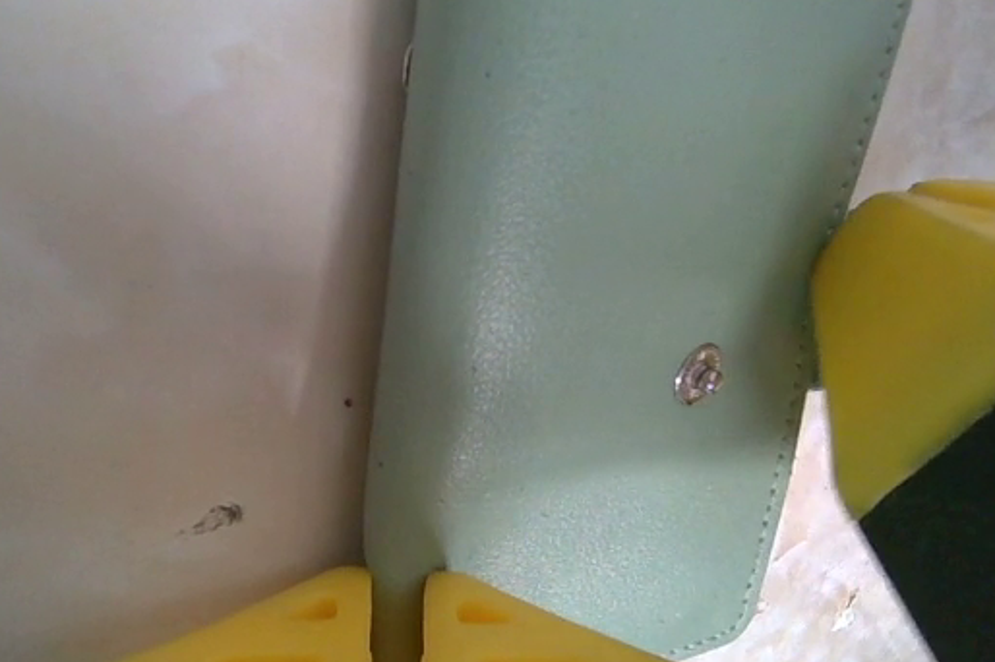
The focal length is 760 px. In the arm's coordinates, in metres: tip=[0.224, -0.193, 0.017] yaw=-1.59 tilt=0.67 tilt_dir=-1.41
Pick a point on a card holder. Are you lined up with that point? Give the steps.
Card holder: at (599, 250)
Going straight down, the gripper lands at: (366, 583)
Offset right in the picture ≈ 0.023 m
Offset up in the picture ≈ 0.043 m
Picture right, in the arm's axes = (cos(yaw), sin(yaw)) = (cos(-1.59), sin(-1.59)) = (-0.019, -1.000)
Picture up, in the arm's axes = (-sin(yaw), cos(yaw)) = (1.000, -0.019)
Move = offset right × picture right + offset up × picture up = 0.023 × (-0.019, -1.000) + 0.043 × (1.000, -0.019) = (0.043, -0.024) m
Goal = tip + move = (0.224, -0.193) + (0.043, -0.024) = (0.267, -0.217) m
Distance to move = √(0.043² + (-0.024)²) = 0.049 m
Lined up (within 0.02 m)? 0.049 ≥ 0.02, so no
